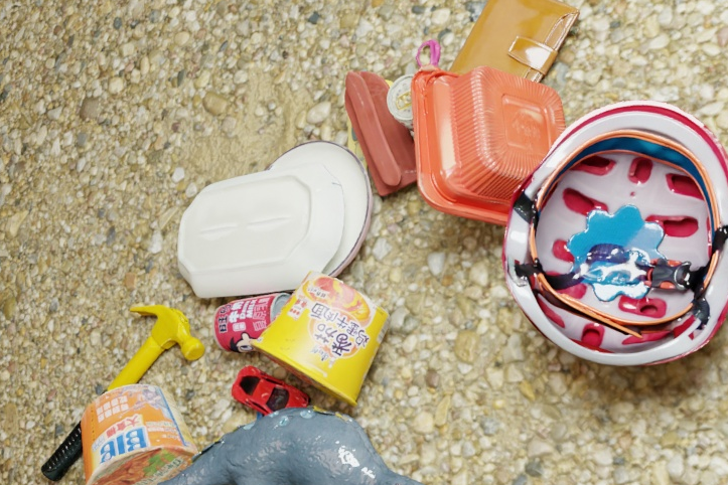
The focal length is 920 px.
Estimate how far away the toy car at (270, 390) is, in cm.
111.4
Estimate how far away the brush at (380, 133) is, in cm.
107.5
